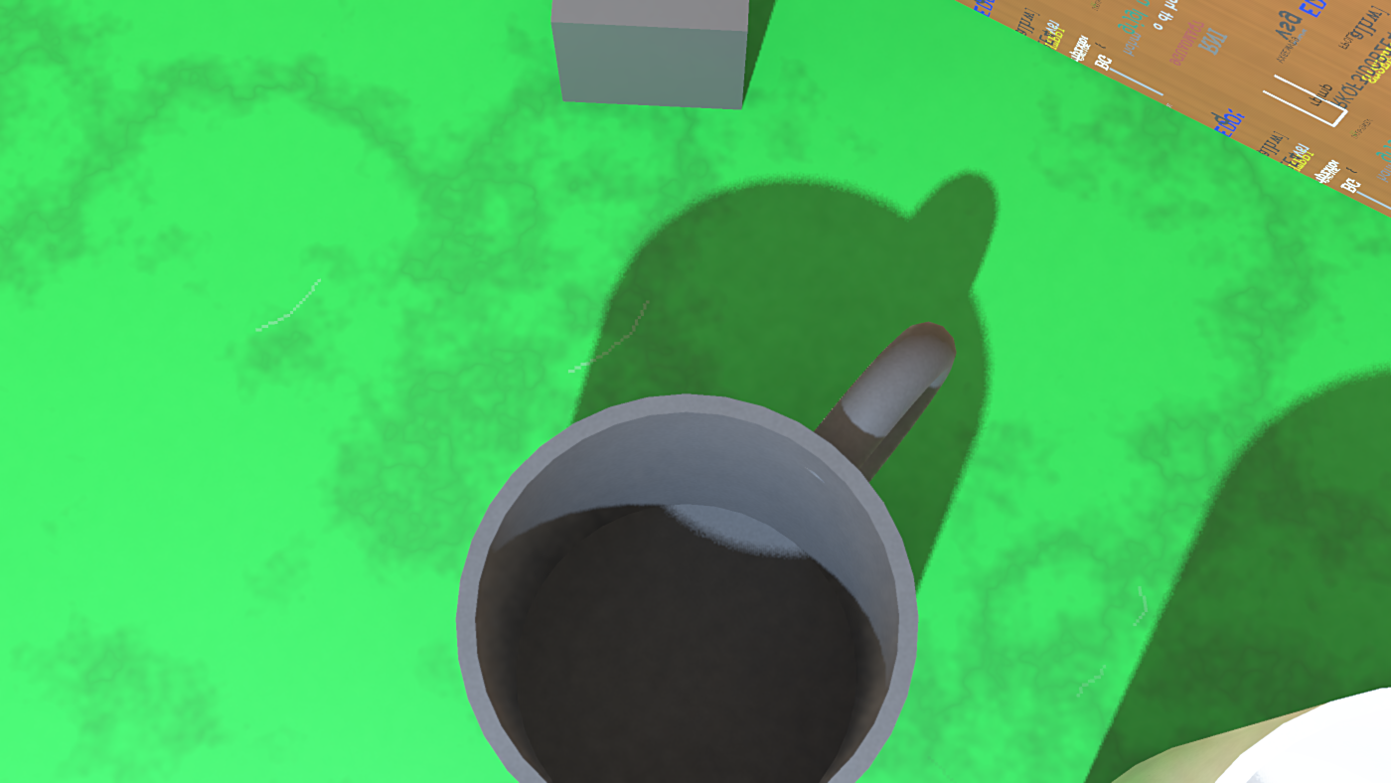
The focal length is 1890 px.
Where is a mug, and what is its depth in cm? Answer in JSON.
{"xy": [700, 589], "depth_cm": 37.0}
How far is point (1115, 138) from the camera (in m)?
0.399
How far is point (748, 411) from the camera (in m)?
0.302
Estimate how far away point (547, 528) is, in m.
0.338
